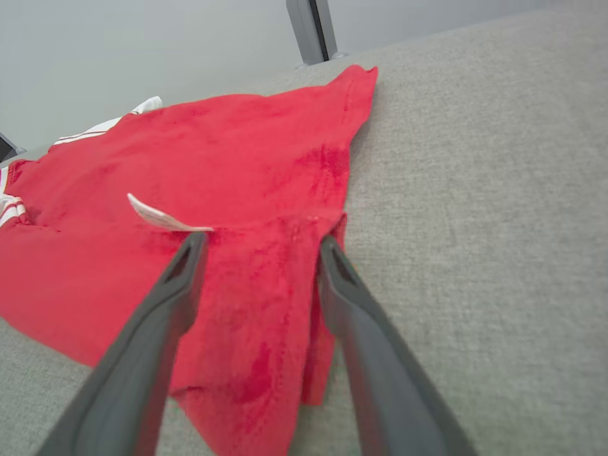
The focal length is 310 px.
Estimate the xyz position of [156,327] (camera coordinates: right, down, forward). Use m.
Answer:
(-0.035, 0.023, 0.069)

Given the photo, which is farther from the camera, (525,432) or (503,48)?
(503,48)

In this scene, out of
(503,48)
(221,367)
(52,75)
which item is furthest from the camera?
(52,75)

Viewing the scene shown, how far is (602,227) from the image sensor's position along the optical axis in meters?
0.121

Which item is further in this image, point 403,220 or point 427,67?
point 427,67

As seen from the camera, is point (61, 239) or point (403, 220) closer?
point (403, 220)

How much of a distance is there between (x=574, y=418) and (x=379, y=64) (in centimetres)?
24.1

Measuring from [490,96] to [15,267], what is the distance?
1.039ft

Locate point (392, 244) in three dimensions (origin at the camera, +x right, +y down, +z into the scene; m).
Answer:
(0.037, 0.007, 0.138)

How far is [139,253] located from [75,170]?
0.153m

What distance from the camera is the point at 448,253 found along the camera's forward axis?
12.9 centimetres

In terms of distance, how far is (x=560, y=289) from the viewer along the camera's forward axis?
0.112m

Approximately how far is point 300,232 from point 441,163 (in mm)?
78

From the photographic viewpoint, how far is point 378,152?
175 mm

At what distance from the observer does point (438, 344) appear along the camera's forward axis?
0.111 m

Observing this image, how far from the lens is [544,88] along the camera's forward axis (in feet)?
0.574

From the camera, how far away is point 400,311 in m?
0.120

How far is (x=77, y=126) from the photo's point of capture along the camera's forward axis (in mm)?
747

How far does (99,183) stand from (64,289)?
0.096m

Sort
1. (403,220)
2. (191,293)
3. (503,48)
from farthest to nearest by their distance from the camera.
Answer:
(503,48), (403,220), (191,293)

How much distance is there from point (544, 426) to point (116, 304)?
172 mm

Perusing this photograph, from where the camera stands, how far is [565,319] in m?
0.107

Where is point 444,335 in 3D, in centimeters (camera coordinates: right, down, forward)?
(4.8, 3.7, 11.2)
